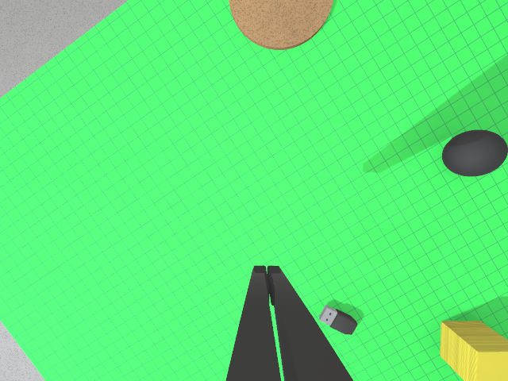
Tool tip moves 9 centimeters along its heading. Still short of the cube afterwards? no
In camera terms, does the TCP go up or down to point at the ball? Go up.
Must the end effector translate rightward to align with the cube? yes
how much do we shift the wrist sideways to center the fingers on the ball 16.8 centimeters to the right, approximately.
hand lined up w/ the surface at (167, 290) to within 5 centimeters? no
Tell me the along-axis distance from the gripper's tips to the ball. Approx. 3.4 centimeters.
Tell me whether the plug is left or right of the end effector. That's right.
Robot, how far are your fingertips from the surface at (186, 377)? Estimated at 19.7 centimeters.
